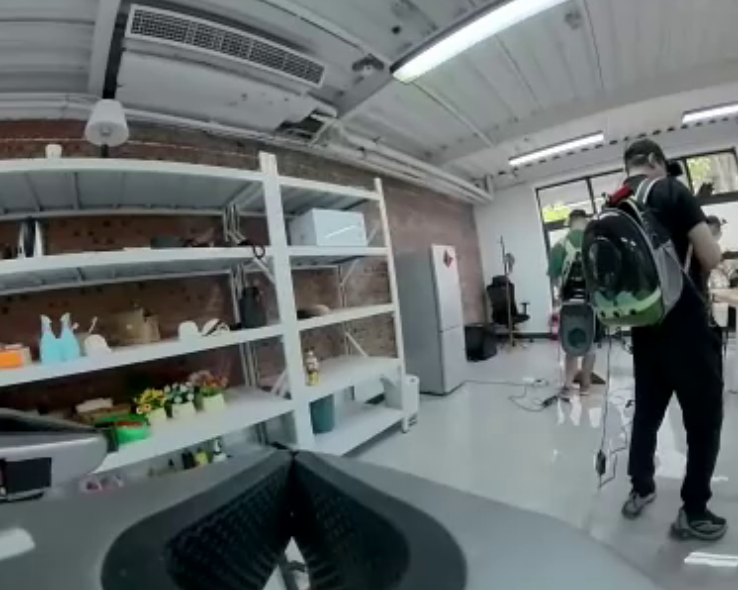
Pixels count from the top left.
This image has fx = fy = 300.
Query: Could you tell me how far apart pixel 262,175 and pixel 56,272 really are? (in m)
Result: Going straight from pixel 262,175 to pixel 56,272 covers 1.05 m.
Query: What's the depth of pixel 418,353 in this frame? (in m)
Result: The depth at pixel 418,353 is 2.93 m.
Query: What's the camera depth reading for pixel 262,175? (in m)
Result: The depth of pixel 262,175 is 1.41 m.
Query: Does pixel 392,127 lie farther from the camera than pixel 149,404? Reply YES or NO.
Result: YES
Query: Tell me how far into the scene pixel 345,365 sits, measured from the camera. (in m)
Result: Pixel 345,365 has a depth from the camera of 2.10 m.
